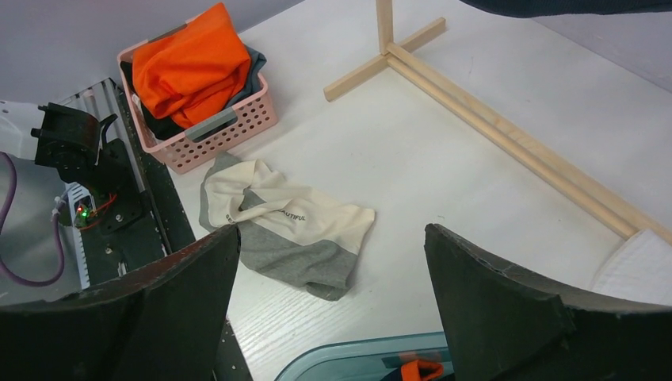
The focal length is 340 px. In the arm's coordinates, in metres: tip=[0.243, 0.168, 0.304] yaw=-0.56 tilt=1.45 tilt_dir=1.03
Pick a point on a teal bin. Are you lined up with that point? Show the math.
Teal bin: pixel (362, 360)
Where the gripper would land if lowered straight down: (370, 339)
Offset right in the picture ≈ -0.005 m
Offset up in the picture ≈ -0.029 m
Picture right, in the arm's axes = (cos(yaw), sin(yaw)) = (cos(-0.56), sin(-0.56)) = (0.847, -0.531)
Picture up, in the arm's axes = (-sin(yaw), cos(yaw)) = (0.531, 0.847)
Move = offset right · picture right + offset up · picture up = -0.005 · (0.847, -0.531) + (-0.029) · (0.531, 0.847) = (-0.020, -0.022) m
Target = tip + move = (0.243, 0.168) + (-0.020, -0.022) = (0.223, 0.146) m
Distance to move = √((-0.020)² + (-0.022)²) = 0.030 m
Lined up (within 0.02 m)? 0.030 ≥ 0.02, so no
